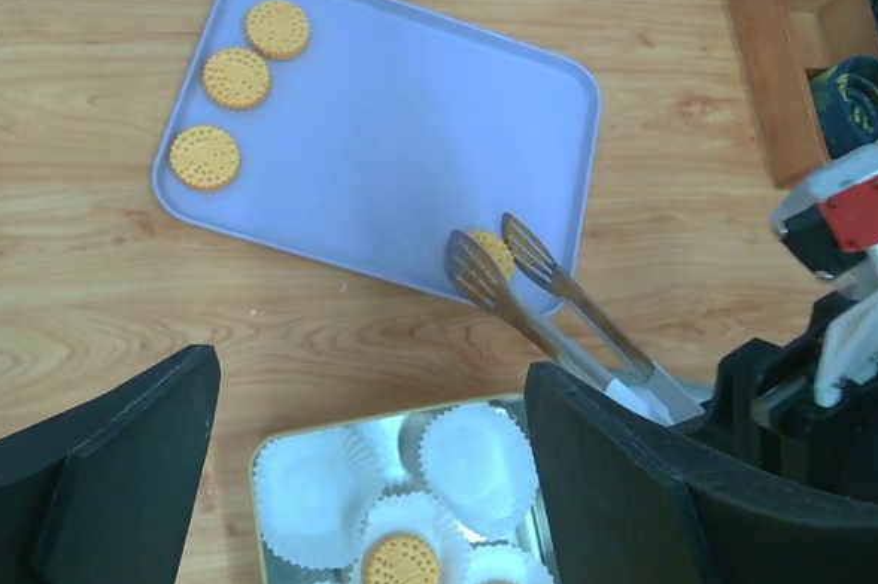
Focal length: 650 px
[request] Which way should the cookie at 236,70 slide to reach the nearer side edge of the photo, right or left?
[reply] left
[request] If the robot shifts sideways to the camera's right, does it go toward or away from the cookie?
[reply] away from
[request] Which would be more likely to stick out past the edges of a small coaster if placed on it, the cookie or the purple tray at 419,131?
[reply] the purple tray
